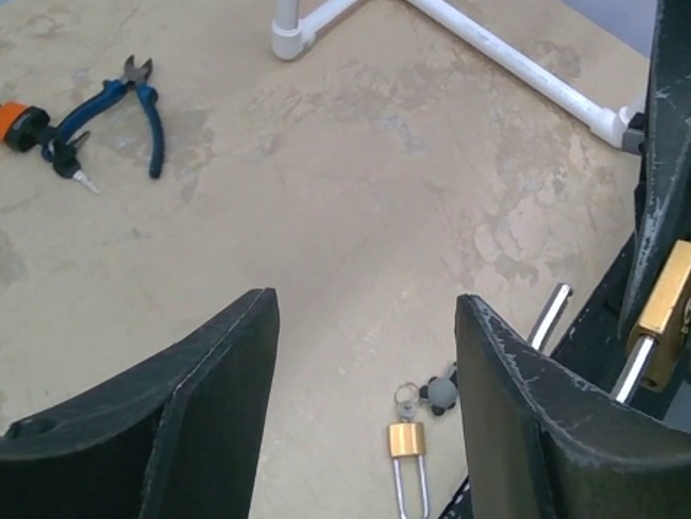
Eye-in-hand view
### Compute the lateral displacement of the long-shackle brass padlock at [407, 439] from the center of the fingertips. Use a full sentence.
In the left-right direction, the long-shackle brass padlock at [407, 439] is displaced from the claw by 1.7 centimeters right.

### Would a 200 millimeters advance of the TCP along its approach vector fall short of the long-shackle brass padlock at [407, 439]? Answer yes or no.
No

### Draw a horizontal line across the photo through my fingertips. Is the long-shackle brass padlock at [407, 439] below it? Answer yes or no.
Yes.

